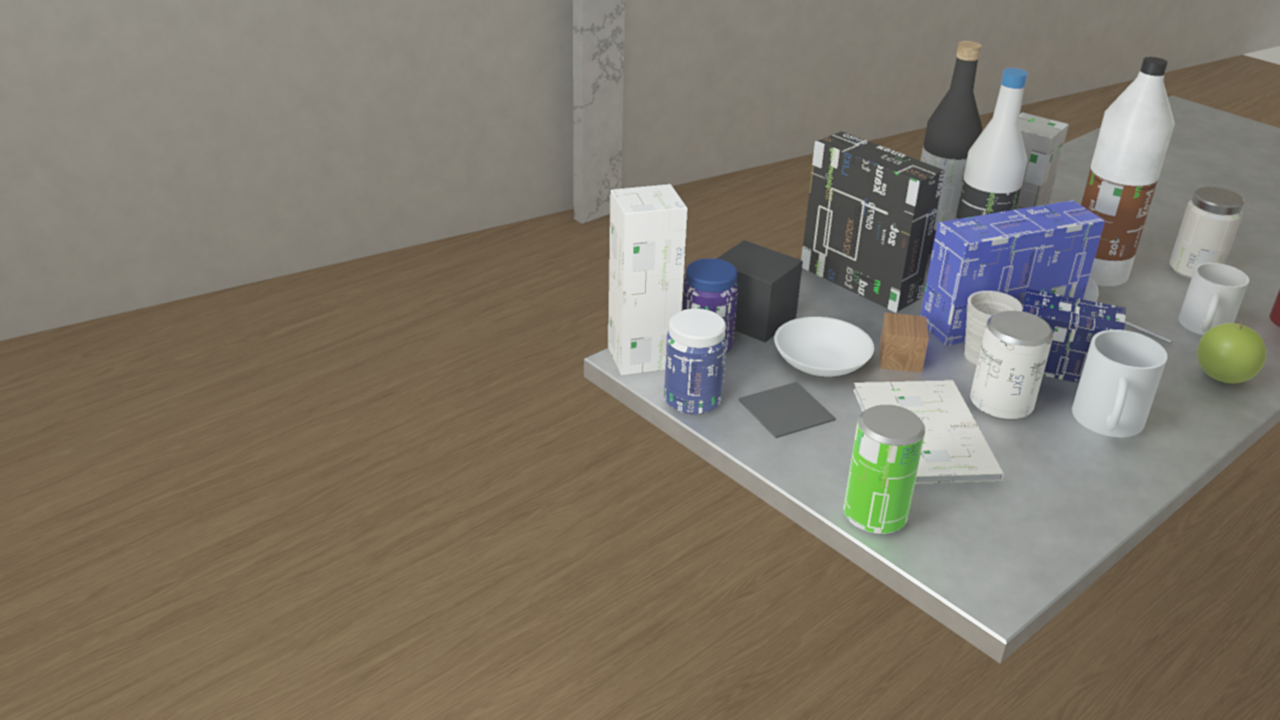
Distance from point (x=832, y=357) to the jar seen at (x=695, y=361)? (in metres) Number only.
0.23
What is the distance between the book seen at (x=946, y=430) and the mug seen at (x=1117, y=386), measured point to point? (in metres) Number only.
0.20
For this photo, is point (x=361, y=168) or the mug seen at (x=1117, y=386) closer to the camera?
mug seen at (x=1117, y=386)
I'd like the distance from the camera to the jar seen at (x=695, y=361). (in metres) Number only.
1.30
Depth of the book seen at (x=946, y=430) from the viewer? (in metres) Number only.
1.32
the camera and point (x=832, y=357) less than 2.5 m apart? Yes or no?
yes
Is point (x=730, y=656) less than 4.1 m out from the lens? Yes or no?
yes
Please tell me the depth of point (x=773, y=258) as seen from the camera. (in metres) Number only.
1.49
